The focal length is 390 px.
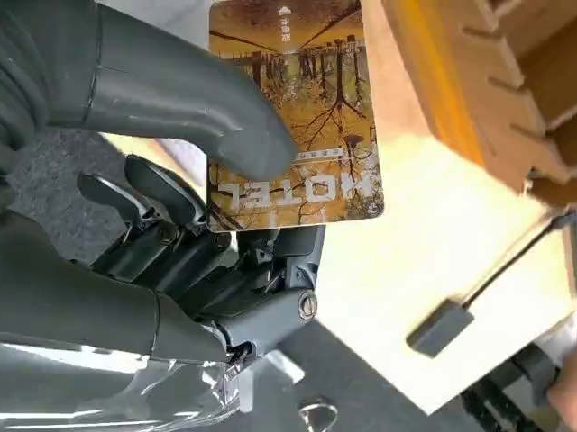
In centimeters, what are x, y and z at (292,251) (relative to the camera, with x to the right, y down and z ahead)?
(0.1, 1.2, 13.7)

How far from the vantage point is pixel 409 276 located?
396 mm

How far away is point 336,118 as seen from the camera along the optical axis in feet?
0.394

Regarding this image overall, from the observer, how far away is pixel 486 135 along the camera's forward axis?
0.228 m

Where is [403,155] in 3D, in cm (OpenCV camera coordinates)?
(9.0, -4.8, 30.6)

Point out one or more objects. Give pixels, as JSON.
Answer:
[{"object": "card", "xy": [298, 116]}]

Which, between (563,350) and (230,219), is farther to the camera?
(563,350)

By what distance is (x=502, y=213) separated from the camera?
39.4cm

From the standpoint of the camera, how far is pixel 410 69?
26.5cm

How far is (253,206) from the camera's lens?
0.121 meters

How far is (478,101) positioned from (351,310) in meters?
0.242

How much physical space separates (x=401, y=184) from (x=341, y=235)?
2.55 inches

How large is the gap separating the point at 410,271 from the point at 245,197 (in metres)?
0.308

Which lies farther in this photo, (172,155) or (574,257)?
(574,257)

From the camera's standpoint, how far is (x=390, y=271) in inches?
14.93

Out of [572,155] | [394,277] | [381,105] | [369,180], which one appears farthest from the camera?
[394,277]

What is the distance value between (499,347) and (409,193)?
391 mm

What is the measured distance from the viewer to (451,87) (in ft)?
0.758
